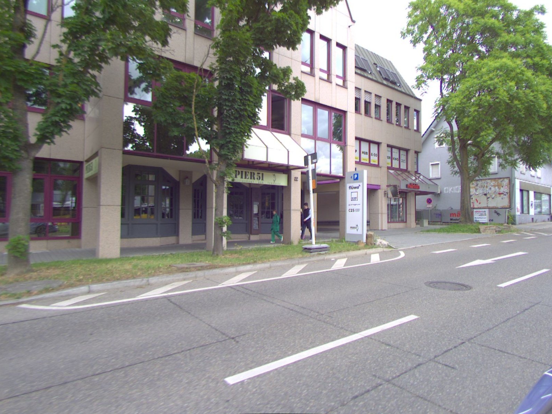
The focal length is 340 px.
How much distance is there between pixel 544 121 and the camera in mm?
19543

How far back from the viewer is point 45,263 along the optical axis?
8.41 meters

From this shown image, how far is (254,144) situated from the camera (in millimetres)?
12480

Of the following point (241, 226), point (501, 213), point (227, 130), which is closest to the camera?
point (227, 130)

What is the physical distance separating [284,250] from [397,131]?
18.8m

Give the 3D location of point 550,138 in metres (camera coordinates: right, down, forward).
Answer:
(16.99, -4.05, 20.92)

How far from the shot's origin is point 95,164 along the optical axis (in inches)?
439

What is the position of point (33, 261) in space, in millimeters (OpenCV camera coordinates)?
(-6101, 1313, 8717)

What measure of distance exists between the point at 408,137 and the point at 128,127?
21.7 metres

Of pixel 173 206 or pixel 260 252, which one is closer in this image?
pixel 260 252

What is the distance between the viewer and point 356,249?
35.5 ft

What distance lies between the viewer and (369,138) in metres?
23.9

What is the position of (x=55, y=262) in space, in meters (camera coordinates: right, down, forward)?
(-5.32, 1.29, 8.37)

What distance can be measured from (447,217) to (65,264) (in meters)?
32.3

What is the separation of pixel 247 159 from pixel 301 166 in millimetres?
2288

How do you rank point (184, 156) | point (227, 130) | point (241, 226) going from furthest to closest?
1. point (241, 226)
2. point (184, 156)
3. point (227, 130)

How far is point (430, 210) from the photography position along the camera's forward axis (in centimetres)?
3378

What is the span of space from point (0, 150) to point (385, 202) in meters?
22.1

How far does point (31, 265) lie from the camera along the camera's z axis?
26.3ft

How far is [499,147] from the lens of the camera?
2987 cm

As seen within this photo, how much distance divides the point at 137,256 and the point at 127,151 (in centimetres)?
382

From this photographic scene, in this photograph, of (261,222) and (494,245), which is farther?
(261,222)

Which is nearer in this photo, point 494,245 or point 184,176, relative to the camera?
point 494,245
